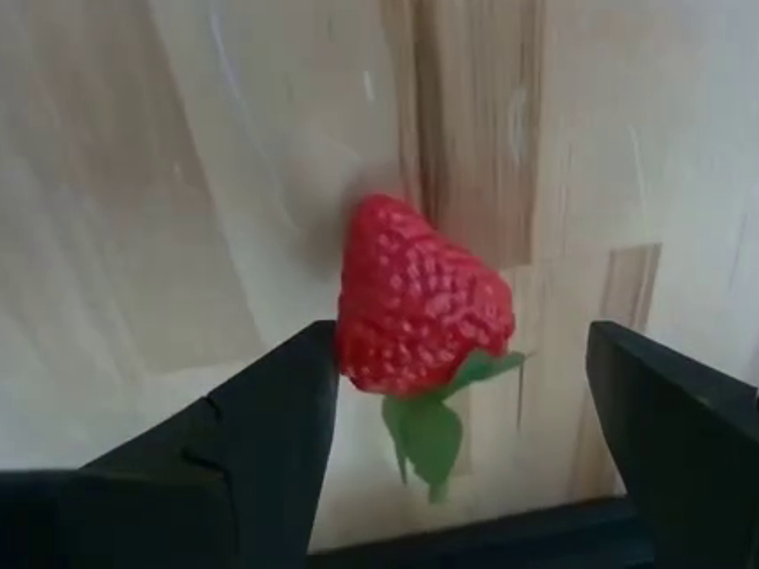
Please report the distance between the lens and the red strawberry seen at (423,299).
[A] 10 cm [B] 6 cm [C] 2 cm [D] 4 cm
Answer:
[A]
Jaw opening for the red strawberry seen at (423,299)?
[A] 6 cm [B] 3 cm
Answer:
[B]
